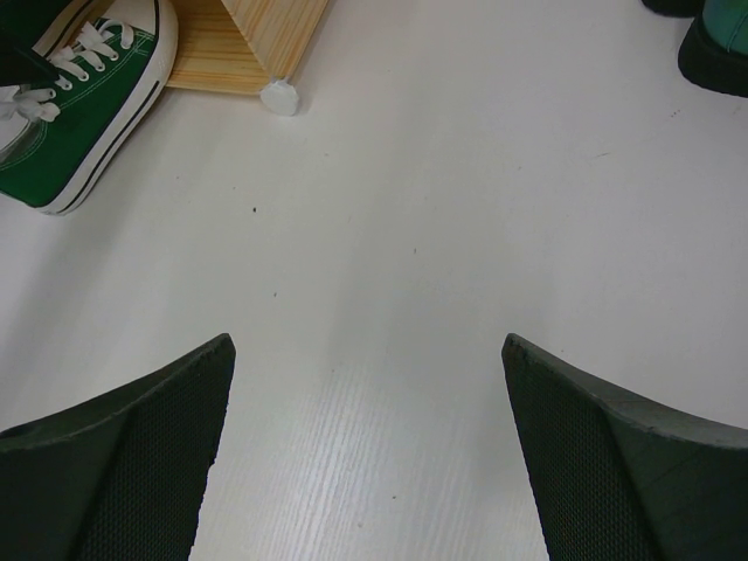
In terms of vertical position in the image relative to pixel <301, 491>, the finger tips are further up.
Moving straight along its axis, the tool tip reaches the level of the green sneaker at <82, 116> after 12.8 inches.
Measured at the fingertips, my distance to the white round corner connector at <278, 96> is 13.6 inches.
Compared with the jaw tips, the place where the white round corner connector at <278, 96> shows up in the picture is higher.
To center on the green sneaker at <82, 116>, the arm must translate left.
